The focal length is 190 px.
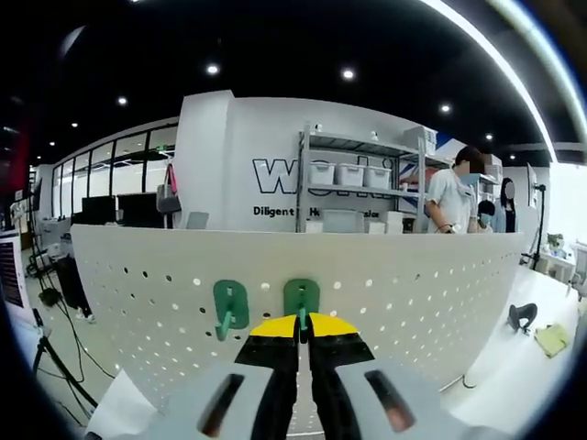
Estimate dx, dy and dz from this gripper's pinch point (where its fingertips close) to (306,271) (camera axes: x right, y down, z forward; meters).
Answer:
(0.008, -0.018, 0.006)

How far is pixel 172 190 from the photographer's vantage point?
1944mm

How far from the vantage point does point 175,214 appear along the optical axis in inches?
83.19

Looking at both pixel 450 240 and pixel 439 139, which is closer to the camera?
pixel 450 240

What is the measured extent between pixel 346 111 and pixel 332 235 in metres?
2.882

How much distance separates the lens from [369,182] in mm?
1985

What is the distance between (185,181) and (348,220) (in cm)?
200.7

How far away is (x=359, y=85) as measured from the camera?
7.211ft

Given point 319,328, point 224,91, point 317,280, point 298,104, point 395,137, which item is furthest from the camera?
point 395,137

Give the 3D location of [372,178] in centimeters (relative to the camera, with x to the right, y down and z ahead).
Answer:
(81.6, -51.1, 197.3)

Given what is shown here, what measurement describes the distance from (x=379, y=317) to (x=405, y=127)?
335.9cm

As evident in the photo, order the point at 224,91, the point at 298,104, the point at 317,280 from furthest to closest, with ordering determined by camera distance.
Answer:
the point at 298,104
the point at 224,91
the point at 317,280

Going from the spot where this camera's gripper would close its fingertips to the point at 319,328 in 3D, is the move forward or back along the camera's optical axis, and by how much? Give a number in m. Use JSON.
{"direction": "back", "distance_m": 0.036}

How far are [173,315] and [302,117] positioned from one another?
2714mm

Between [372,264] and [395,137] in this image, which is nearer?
[372,264]

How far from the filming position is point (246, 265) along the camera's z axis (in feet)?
0.413

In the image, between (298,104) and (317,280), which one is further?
(298,104)

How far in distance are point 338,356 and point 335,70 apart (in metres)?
2.844

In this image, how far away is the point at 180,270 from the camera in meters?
0.122

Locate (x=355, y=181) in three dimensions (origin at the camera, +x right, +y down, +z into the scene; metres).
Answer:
(0.616, -0.463, 1.994)

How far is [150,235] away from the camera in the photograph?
115 millimetres

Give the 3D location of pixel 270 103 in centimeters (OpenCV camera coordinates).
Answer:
(-38.8, -168.1, 228.0)

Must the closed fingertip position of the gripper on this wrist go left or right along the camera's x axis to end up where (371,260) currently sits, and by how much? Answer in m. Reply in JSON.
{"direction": "right", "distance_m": 0.057}

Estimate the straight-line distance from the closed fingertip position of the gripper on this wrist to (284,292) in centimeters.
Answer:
1.0

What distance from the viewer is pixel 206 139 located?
2038 millimetres

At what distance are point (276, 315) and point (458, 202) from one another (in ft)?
5.169

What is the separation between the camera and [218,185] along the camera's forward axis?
2.157m
